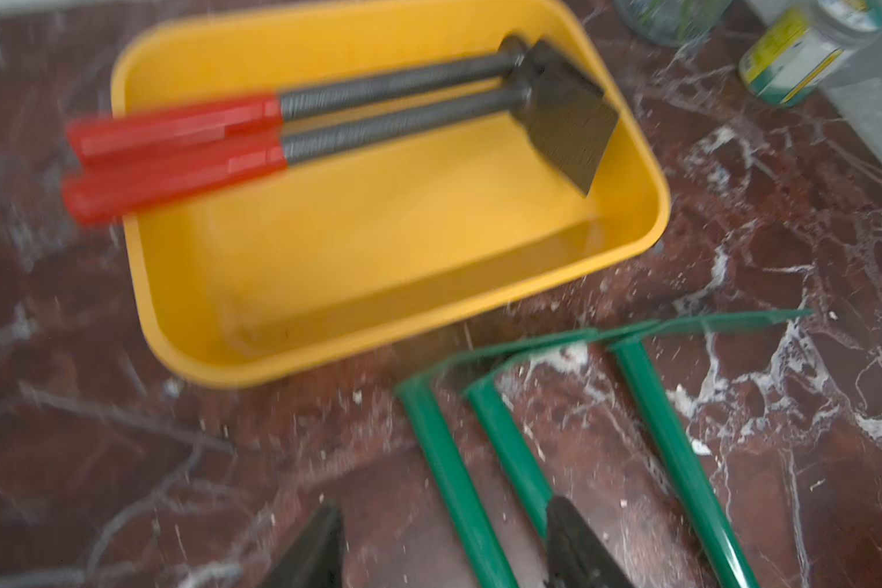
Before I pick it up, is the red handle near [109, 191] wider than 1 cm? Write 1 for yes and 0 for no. 1
